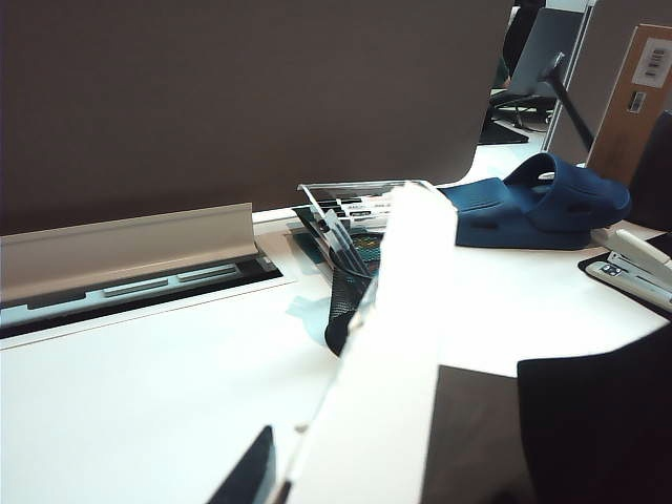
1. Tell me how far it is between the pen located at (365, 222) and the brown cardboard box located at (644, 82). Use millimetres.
About 468 mm.
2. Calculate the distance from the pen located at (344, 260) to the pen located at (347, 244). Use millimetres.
About 17 mm.
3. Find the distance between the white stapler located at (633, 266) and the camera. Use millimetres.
About 602 mm.
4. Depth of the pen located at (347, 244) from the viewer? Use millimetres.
About 439 mm.
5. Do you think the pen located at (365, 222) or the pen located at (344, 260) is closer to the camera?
The pen located at (344, 260).
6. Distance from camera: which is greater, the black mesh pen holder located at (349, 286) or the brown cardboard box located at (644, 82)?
The brown cardboard box.
